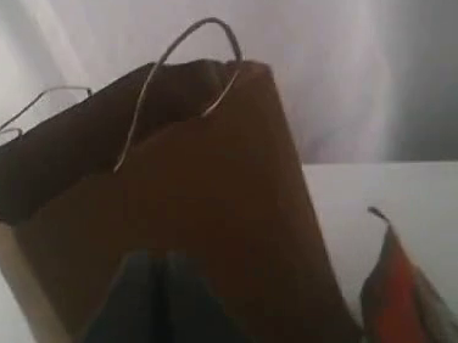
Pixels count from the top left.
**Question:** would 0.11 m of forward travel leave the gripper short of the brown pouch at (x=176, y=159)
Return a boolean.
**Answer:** True

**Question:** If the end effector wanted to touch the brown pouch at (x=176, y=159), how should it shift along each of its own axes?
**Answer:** Right by 0.020 m, down by 0.070 m and forward by 0.239 m

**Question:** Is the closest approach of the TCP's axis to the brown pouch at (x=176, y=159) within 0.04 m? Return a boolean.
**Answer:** False

